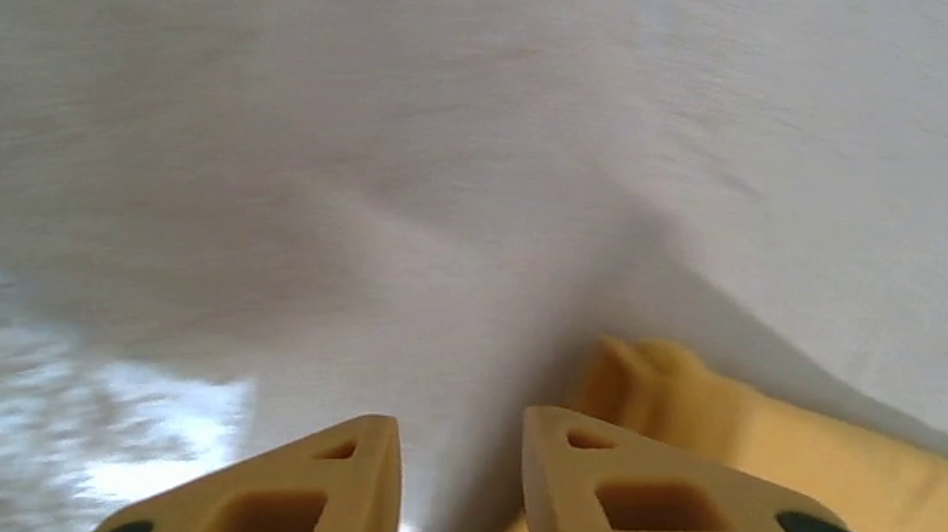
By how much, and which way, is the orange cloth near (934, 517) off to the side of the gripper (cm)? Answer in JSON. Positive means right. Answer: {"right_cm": 12.9}
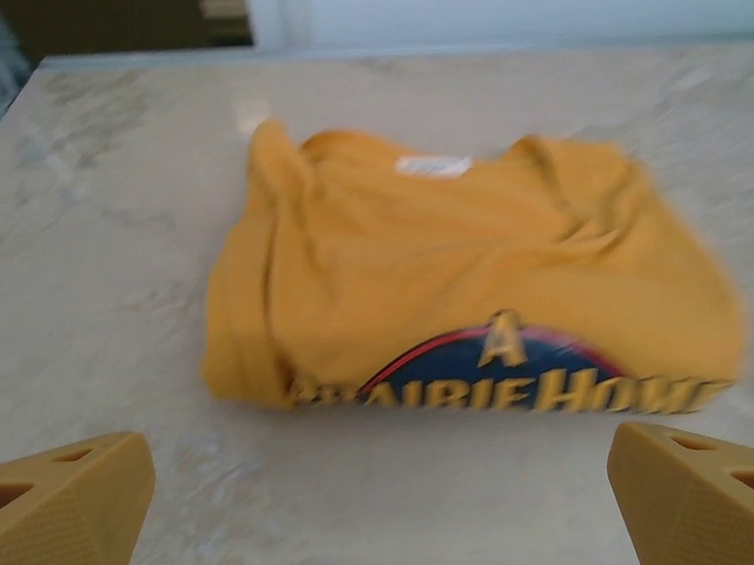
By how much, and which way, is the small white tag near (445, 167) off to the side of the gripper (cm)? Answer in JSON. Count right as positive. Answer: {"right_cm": 4.4}
